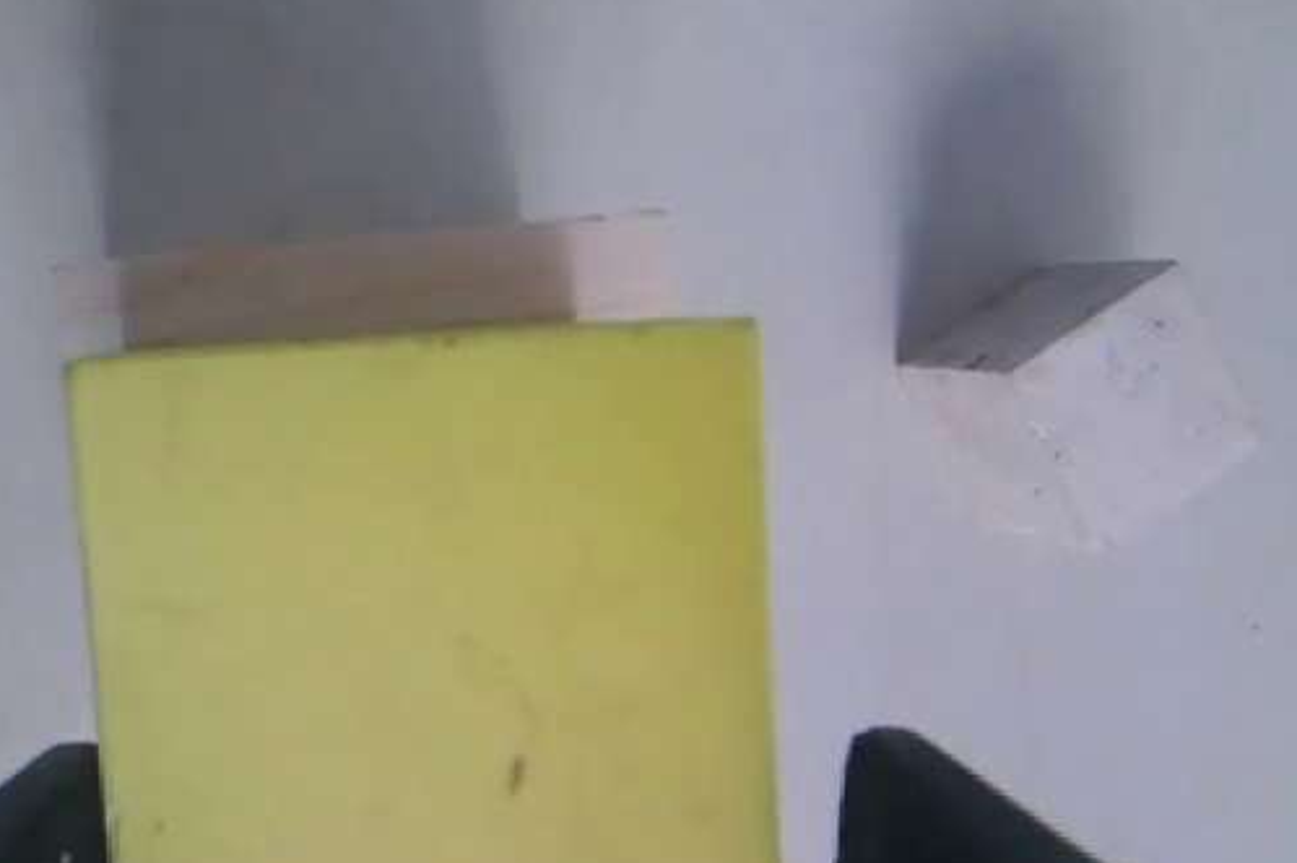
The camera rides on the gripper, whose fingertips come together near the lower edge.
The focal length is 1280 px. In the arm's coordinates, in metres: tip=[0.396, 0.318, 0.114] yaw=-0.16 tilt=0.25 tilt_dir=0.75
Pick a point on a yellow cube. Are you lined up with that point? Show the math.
Yellow cube: at (435, 695)
Spot straight below the gripper: (485, 833)
Error right in the image ≈ -0.006 m
Error up in the image ≈ 0.015 m
Image right, in the arm's axes = (cos(yaw), sin(yaw)) = (cos(-0.16), sin(-0.16)) = (0.987, -0.159)
Image up, in the arm's axes = (-sin(yaw), cos(yaw)) = (0.159, 0.987)
Move = error right × image right + error up × image up = -0.006 × (0.987, -0.159) + 0.015 × (0.159, 0.987) = (-0.004, 0.016) m
New position = tip + move = (0.396, 0.318) + (-0.004, 0.016) = (0.392, 0.334) m
Length of the move = √((-0.004)² + 0.016²) = 0.016 m
Lined up (within 0.02 m)? 0.016 < 0.02, so yes
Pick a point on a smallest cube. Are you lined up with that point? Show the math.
Smallest cube: at (1082, 401)
Spot straight below the gripper: (485, 833)
Error right in the image ≈ 0.127 m
Error up in the image ≈ 0.032 m
Image right, in the arm's axes = (cos(yaw), sin(yaw)) = (cos(-0.16), sin(-0.16)) = (0.987, -0.159)
Image up, in the arm's axes = (-sin(yaw), cos(yaw)) = (0.159, 0.987)
Move = error right × image right + error up × image up = 0.127 × (0.987, -0.159) + 0.032 × (0.159, 0.987) = (0.130, 0.011) m
New position = tip + move = (0.396, 0.318) + (0.130, 0.011) = (0.526, 0.329) m
Length of the move = √(0.130² + 0.011²) = 0.130 m
Lined up (within 0.02 m)? 0.130 ≥ 0.02, so no
